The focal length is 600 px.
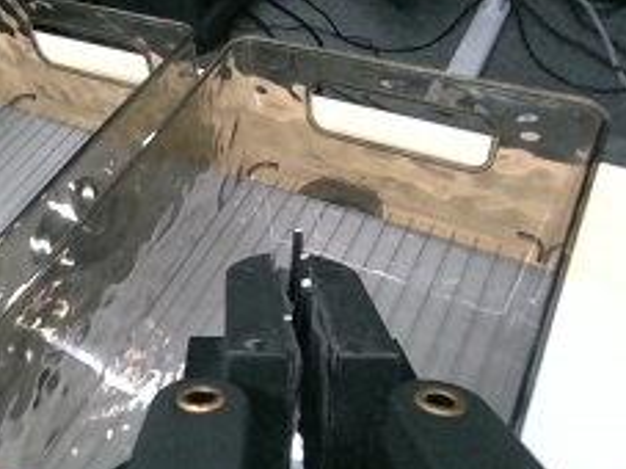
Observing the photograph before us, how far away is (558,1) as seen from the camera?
1.565 m

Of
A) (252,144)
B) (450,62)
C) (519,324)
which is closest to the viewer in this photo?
(519,324)

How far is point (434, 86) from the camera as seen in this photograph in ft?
0.823

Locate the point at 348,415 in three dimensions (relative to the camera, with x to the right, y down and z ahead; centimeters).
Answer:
(0.4, 2.3, 7.7)

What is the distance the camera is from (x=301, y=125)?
29.4 cm

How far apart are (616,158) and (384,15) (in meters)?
0.657

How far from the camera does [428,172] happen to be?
0.285 m

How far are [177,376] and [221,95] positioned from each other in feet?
0.420

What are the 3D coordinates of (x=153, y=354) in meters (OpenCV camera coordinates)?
(-0.069, 0.052, 0.251)

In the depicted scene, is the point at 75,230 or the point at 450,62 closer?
the point at 75,230

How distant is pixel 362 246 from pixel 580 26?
4.717ft

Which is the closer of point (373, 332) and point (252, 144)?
point (373, 332)

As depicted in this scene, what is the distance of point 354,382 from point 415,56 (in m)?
1.481

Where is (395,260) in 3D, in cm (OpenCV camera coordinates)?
(3.7, 1.2, 28.2)

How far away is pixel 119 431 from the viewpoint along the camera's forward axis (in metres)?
0.229

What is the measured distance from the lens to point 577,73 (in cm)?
140.8

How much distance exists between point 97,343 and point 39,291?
4.8cm

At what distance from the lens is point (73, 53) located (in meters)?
0.319

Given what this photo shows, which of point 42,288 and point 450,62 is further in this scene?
point 450,62

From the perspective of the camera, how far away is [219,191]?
0.980 feet

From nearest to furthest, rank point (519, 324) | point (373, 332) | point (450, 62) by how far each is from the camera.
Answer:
point (373, 332)
point (519, 324)
point (450, 62)

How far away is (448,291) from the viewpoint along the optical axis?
0.891ft
